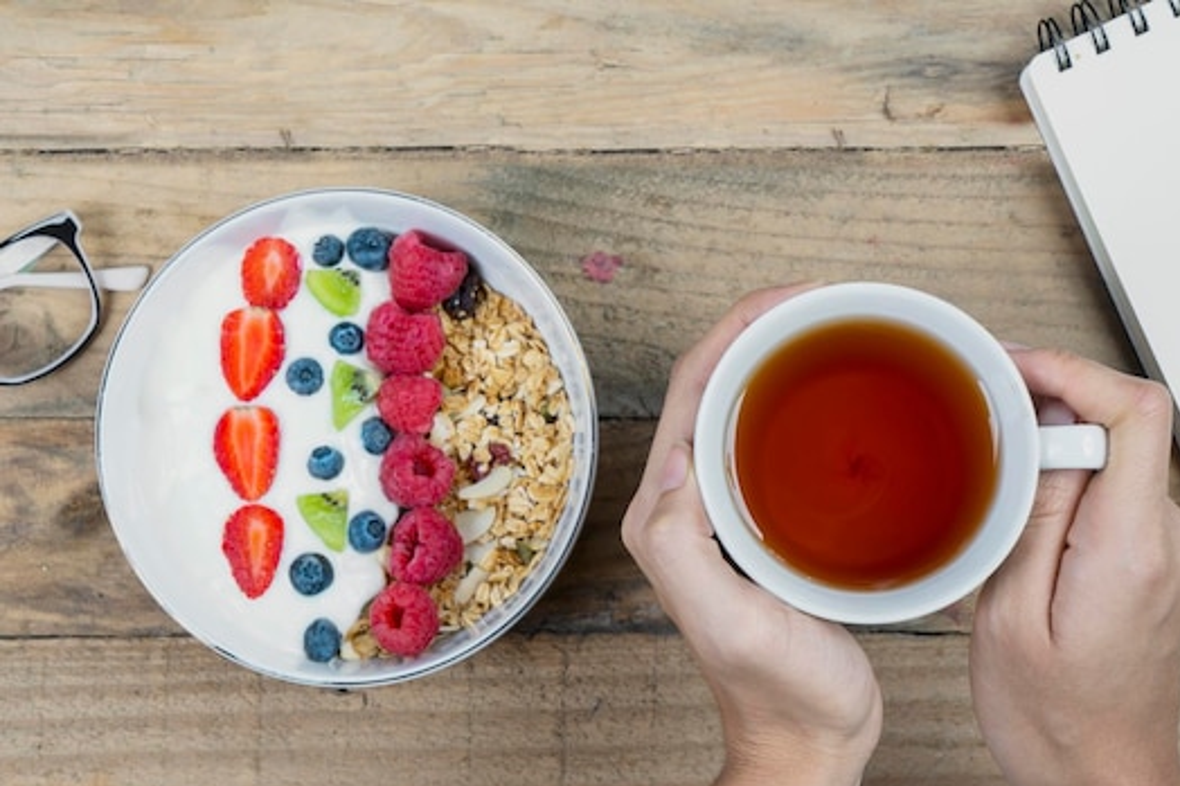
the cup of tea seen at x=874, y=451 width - 94 mm.
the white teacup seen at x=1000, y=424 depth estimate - 507 mm.
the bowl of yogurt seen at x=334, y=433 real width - 156 mm.
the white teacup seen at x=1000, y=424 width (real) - 90 mm.
